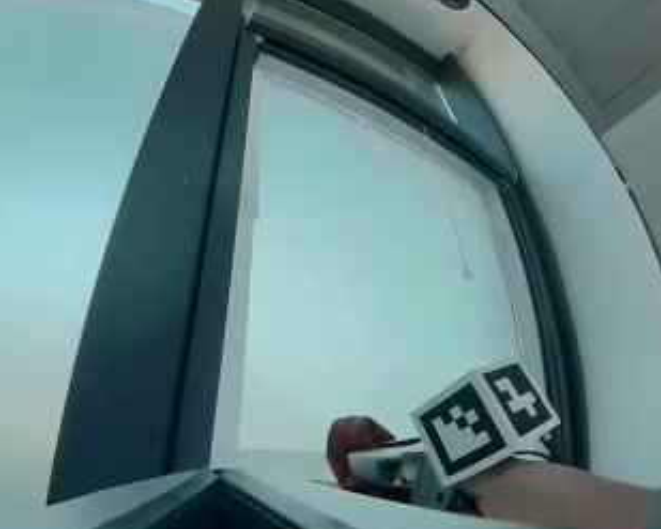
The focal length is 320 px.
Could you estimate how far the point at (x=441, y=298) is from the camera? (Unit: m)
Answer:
0.654 m
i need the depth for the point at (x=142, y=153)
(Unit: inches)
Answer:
10.9 in
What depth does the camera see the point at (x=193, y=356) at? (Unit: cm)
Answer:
24.6 cm
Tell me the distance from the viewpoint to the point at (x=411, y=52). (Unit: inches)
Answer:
51.1 in
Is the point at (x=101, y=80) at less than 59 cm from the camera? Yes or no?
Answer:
yes
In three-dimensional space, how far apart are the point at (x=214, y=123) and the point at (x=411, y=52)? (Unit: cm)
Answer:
126.3 cm
